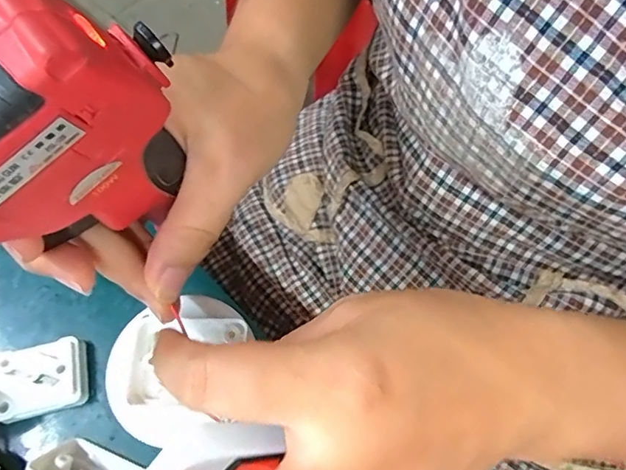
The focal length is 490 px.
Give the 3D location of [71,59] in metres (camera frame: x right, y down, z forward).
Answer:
(-0.053, -0.038, 0.109)

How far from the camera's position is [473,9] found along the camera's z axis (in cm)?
19.2

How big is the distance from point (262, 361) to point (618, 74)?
0.501ft

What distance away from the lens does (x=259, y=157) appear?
0.194 meters

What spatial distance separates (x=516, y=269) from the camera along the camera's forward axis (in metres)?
0.302

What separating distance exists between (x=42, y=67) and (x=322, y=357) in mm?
98

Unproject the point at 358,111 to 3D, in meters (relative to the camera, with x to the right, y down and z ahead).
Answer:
(0.036, -0.096, 0.386)

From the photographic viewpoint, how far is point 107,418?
0.272 meters

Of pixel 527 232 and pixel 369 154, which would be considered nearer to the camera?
pixel 527 232

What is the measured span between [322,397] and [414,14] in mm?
176

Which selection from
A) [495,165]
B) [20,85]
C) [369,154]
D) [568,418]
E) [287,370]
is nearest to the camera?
[20,85]

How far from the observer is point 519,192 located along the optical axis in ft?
0.731

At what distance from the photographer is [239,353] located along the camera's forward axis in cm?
14.1

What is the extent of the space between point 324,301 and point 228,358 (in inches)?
10.71

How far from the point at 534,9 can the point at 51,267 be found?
198 millimetres

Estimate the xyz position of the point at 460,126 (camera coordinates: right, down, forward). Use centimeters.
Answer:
(6.8, -5.0, 22.7)

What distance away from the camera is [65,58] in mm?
108

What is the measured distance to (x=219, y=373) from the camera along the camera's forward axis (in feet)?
0.448

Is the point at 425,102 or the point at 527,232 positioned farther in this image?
the point at 527,232

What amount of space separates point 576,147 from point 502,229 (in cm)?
11.0

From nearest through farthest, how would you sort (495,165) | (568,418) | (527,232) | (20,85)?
1. (20,85)
2. (568,418)
3. (495,165)
4. (527,232)

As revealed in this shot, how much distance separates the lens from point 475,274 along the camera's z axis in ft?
0.976

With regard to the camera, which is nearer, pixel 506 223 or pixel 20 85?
pixel 20 85
